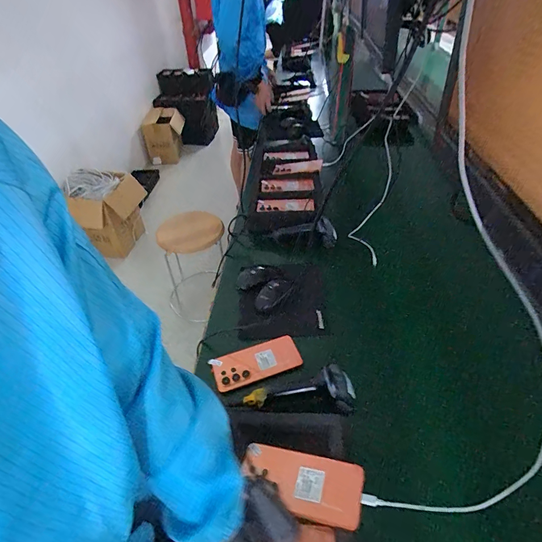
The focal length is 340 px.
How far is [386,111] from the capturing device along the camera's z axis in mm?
1517

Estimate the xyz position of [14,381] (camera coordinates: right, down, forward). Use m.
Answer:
(-0.152, 0.065, 0.204)

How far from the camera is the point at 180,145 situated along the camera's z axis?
2.651 metres

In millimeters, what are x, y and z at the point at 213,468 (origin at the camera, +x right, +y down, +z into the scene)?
(-57, 196, 340)

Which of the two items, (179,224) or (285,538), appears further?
(179,224)

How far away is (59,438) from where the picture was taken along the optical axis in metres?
0.229

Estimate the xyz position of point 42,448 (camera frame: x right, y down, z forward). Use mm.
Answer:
(-146, 113, 220)

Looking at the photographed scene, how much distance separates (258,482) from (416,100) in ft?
5.875

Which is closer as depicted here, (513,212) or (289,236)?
(513,212)

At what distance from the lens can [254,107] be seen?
160.4 centimetres

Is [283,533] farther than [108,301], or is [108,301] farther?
[283,533]

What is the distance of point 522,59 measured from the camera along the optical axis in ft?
0.786

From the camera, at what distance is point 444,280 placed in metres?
0.781

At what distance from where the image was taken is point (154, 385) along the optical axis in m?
0.311

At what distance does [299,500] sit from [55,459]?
13.15 inches

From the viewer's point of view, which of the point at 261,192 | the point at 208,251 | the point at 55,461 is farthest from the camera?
the point at 208,251

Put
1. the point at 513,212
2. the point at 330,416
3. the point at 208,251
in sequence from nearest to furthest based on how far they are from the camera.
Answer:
the point at 513,212 < the point at 330,416 < the point at 208,251

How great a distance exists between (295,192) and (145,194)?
121.5 cm

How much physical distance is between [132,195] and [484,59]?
6.368ft

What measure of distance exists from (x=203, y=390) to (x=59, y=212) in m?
0.237

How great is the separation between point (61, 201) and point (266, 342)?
0.535 meters

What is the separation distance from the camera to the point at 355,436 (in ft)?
1.693

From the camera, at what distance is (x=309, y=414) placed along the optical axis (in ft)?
1.805
